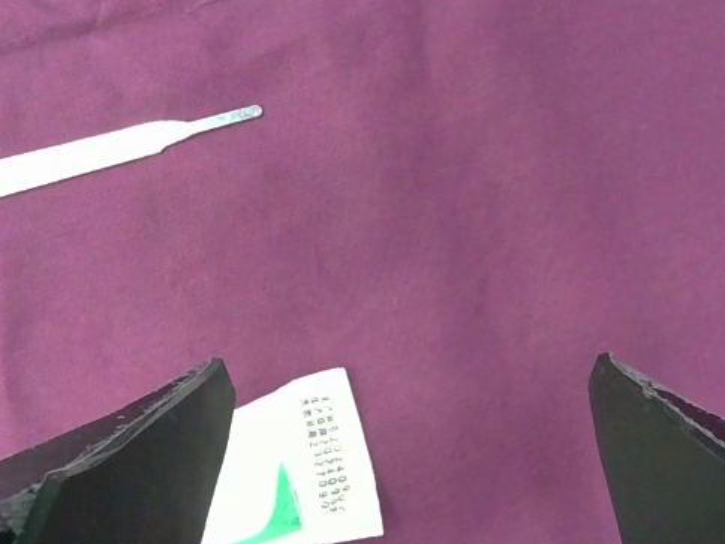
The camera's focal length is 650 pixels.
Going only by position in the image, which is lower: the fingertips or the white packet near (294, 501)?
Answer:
The white packet near (294, 501)
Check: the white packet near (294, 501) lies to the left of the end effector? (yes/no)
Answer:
Yes
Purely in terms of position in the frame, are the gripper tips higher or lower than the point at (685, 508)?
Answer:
Higher
